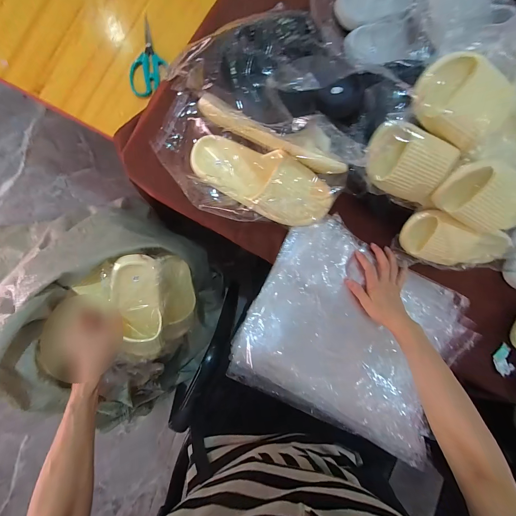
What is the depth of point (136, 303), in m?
0.438
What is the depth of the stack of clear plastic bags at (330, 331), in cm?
48.7
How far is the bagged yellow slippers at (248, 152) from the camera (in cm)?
44.2
